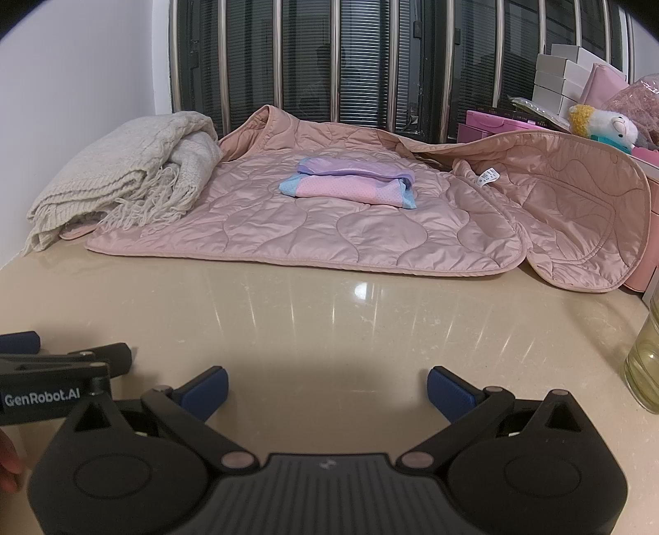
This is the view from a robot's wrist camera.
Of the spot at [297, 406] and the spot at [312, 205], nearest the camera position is the spot at [297, 406].
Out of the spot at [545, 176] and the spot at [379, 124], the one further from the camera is the spot at [379, 124].
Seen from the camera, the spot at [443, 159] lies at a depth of 19.7 inches.
